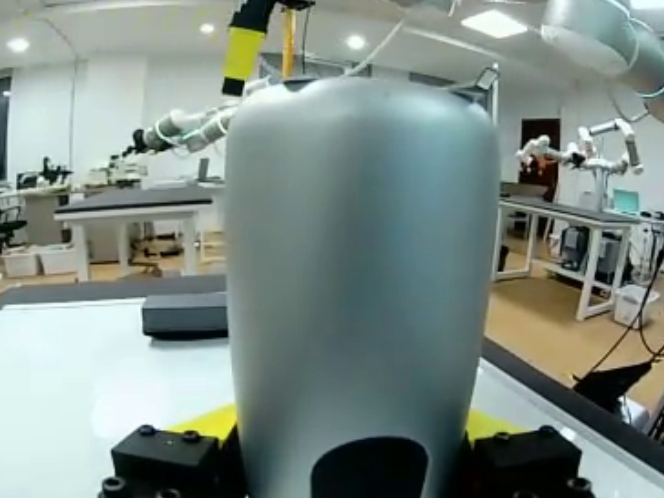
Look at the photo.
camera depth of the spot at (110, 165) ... 132 in
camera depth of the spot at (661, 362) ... 64 in
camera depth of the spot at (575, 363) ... 70 in
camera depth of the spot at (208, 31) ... 150 in
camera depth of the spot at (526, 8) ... 111 in
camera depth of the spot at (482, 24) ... 133 in
